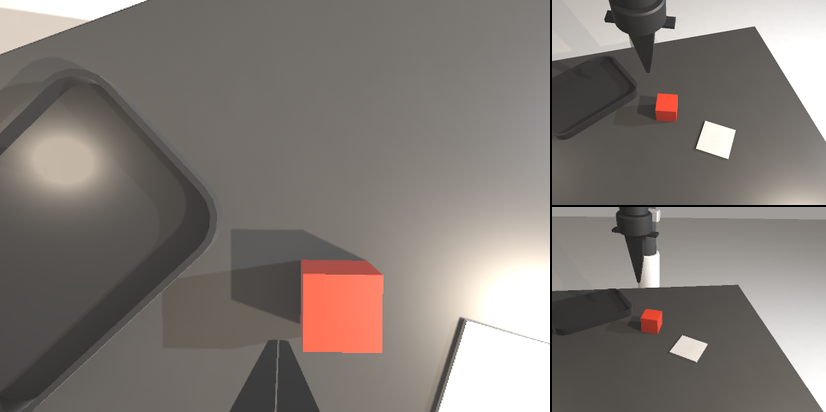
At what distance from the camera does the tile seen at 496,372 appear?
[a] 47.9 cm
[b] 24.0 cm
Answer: b
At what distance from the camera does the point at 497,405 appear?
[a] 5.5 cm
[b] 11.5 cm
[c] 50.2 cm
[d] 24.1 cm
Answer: d
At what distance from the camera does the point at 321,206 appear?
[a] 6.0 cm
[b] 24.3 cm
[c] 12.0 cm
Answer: b
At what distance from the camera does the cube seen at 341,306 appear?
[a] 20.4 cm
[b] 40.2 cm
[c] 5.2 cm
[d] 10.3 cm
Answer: a
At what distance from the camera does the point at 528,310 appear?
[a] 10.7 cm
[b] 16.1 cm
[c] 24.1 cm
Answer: c
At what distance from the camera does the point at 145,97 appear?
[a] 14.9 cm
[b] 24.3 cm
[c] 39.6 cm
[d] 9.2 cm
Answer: b
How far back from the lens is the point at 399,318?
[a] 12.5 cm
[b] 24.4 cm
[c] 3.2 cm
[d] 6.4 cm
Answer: b
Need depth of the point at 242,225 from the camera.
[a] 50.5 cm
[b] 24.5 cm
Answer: b
